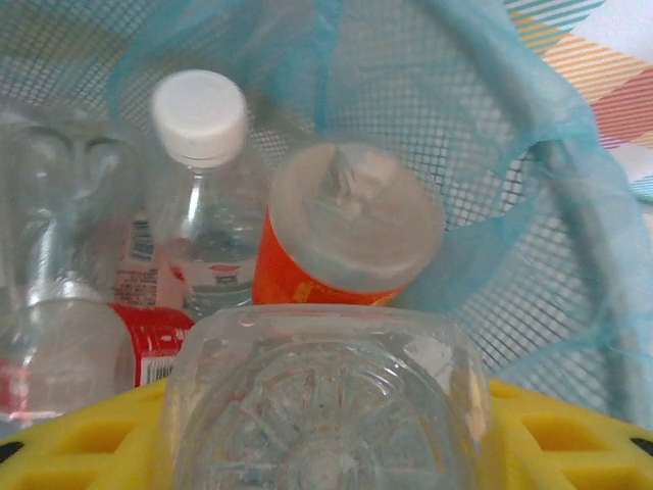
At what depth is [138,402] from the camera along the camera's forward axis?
76mm

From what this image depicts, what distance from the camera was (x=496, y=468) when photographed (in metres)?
0.068

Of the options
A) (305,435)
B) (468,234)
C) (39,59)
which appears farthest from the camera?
(39,59)

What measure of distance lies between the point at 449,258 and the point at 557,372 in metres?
0.047

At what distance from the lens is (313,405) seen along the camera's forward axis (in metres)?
0.065

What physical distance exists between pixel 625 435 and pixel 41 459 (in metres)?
0.090

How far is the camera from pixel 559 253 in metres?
0.102

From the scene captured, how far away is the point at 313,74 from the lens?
0.141 metres

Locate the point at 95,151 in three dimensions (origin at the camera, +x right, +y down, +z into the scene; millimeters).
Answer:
(-91, -38, 160)

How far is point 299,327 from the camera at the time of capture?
7.2 cm

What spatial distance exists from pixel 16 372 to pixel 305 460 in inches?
5.23

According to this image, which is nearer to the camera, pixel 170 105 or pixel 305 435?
pixel 305 435

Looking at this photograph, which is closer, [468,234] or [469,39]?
[469,39]

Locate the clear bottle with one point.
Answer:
(327,408)

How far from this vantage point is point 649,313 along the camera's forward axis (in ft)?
0.313

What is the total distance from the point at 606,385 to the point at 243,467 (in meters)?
0.087

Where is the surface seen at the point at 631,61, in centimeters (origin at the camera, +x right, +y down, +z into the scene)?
(25.6, -15.2, 32.7)

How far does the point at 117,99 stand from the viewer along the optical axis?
16.6 centimetres
